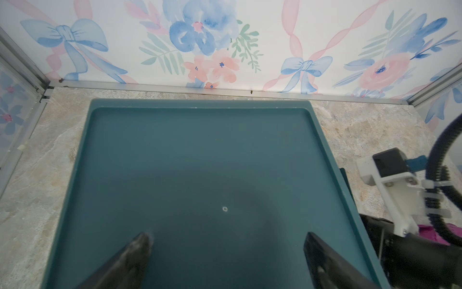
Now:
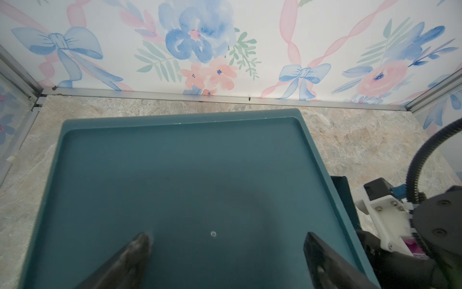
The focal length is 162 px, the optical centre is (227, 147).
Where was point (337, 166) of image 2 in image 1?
[337, 158]
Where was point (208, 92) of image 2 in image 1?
[211, 85]
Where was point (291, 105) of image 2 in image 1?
[292, 98]
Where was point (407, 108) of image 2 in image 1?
[409, 102]
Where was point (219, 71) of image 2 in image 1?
[221, 64]
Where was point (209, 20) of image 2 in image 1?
[212, 12]
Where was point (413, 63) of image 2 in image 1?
[416, 56]
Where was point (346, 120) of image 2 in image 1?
[347, 113]
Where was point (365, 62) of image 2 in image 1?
[367, 54]
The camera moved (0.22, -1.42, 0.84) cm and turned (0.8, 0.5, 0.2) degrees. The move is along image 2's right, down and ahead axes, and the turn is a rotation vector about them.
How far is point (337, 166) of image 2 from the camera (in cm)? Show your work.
In image 1: (337, 158)
Lens distortion: small
With the camera's turn undone = (337, 158) rotated by (-0.8, -0.5, -0.2) degrees = (335, 160)
Parallax in y = 160 − 166 = -6 px, too small to triangulate
Estimated depth ≈ 40.9 cm
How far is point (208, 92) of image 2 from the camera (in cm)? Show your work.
In image 1: (211, 85)
Lens distortion: small
With the camera's turn undone = (211, 85) rotated by (-0.8, -0.5, -0.2) degrees = (209, 88)
Parallax in y = 88 − 92 = -4 px, too small to triangulate
Estimated depth ≈ 45.7 cm
